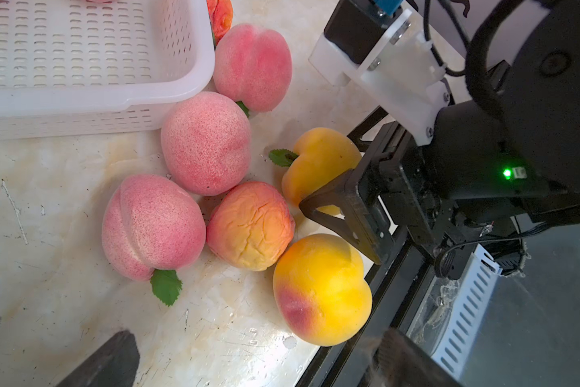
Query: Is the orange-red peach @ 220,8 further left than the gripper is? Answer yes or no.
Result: yes
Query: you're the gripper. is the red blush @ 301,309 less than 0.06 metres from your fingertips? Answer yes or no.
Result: no
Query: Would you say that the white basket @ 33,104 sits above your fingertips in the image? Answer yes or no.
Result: Yes.
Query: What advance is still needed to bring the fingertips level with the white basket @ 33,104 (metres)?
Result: 0.10 metres in the pointing direction.
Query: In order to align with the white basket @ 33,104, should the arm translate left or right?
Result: Easy: left.
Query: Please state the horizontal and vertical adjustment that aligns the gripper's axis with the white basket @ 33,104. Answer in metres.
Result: Shift 0.13 metres left and 0.06 metres up.
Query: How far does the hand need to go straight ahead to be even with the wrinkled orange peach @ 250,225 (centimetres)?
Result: 11 centimetres or so.
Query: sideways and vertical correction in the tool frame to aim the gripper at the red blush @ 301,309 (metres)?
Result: It's 0.03 metres right and 0.08 metres down.
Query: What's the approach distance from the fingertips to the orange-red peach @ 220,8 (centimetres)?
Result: It's 27 centimetres.
